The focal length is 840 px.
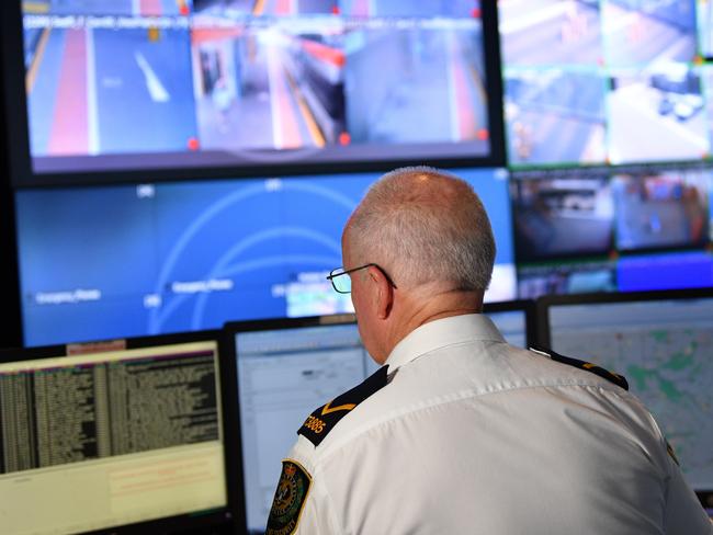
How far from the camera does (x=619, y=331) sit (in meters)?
1.69

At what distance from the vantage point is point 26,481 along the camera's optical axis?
1382 mm

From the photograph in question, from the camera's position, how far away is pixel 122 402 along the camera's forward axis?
4.77 ft

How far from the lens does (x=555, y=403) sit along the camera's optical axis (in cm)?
101

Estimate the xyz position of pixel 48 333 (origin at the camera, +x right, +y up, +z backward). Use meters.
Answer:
(-0.95, -0.20, -2.60)

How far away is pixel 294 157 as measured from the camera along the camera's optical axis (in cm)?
278

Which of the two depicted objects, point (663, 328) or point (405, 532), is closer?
point (405, 532)

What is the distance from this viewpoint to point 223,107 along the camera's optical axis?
2.71m

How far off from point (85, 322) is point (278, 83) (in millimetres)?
983

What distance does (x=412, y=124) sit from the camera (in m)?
2.88

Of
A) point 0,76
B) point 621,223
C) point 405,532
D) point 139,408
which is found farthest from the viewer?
point 621,223

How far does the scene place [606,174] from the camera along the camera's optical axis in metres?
3.07

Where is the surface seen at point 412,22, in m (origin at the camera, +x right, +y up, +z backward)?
(0.19, 0.83, -2.86)

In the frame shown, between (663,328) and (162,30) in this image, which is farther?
(162,30)

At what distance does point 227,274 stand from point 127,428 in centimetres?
131

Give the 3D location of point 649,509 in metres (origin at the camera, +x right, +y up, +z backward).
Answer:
(0.36, -0.29, -1.02)

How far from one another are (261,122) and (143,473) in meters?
1.54

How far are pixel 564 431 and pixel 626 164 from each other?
2303mm

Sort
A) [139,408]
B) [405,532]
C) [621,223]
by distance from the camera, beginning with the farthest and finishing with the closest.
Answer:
[621,223]
[139,408]
[405,532]

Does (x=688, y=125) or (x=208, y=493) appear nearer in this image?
(x=208, y=493)

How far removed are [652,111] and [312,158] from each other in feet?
4.23

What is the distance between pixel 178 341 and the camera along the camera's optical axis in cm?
149

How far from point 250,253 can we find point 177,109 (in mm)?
518
